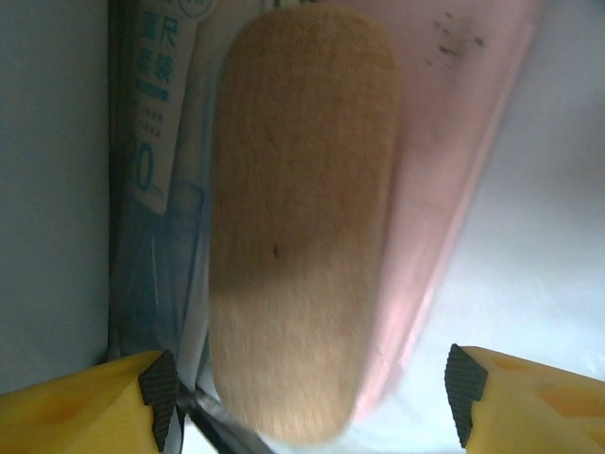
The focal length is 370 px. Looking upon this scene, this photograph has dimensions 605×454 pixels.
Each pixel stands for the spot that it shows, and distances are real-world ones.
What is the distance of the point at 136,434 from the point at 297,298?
69 millimetres

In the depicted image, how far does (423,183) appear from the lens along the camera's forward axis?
0.133m

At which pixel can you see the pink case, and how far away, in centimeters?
(454, 113), 12.5 centimeters

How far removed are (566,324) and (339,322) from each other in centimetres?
8.2

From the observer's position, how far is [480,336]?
0.486 feet

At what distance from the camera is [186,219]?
17.9 cm

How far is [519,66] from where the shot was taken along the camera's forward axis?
0.119m

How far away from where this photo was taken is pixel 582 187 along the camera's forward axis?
0.121 metres

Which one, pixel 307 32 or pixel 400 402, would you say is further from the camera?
pixel 400 402

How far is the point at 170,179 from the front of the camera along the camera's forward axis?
177mm

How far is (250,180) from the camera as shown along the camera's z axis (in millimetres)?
132

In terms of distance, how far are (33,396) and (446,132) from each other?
0.132m

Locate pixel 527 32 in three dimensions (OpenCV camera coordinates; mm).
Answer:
(70, -61, 115)

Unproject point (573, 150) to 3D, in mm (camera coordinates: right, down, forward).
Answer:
(89, -26, 121)

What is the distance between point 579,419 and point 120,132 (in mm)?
206

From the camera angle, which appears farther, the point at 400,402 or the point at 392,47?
the point at 400,402

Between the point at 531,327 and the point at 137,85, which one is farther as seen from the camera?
the point at 137,85

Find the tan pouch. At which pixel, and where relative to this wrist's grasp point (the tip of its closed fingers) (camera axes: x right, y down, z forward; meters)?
[302, 227], offset (-0.002, -0.036, 0.034)

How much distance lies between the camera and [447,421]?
0.166 metres
